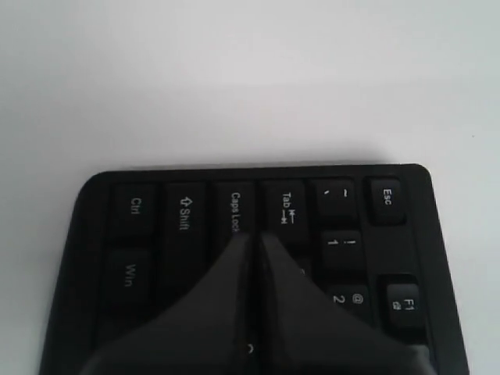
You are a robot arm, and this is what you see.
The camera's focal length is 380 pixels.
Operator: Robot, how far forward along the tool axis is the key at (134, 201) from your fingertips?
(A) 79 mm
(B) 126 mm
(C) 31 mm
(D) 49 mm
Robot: C
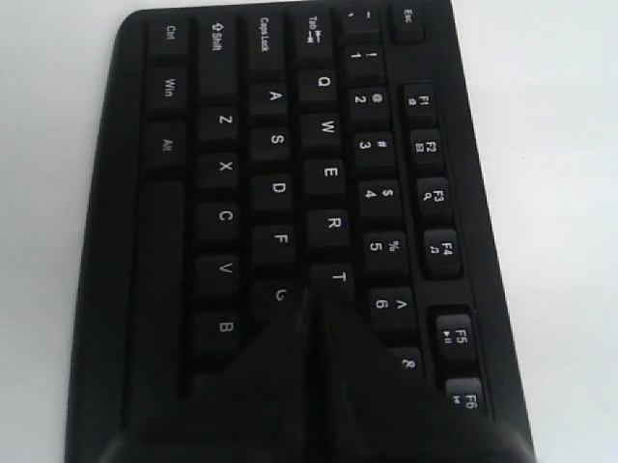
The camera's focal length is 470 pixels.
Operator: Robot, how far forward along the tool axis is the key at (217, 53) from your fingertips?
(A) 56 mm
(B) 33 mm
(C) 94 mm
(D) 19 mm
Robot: C
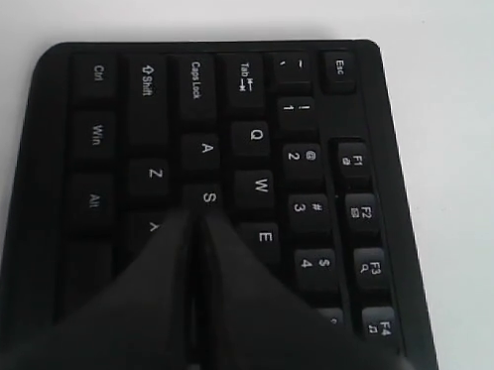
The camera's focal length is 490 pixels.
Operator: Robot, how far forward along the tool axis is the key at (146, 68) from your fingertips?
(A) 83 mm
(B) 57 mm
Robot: A
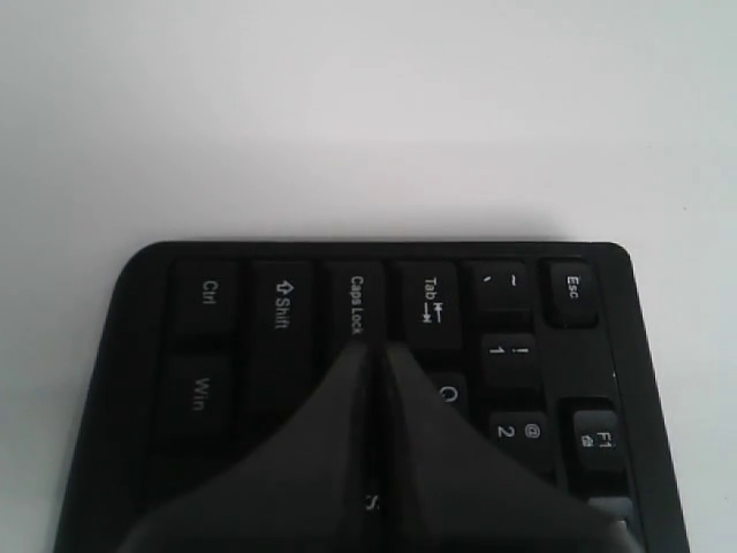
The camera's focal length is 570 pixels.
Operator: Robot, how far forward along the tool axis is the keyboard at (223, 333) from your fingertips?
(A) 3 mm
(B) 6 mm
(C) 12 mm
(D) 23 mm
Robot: D
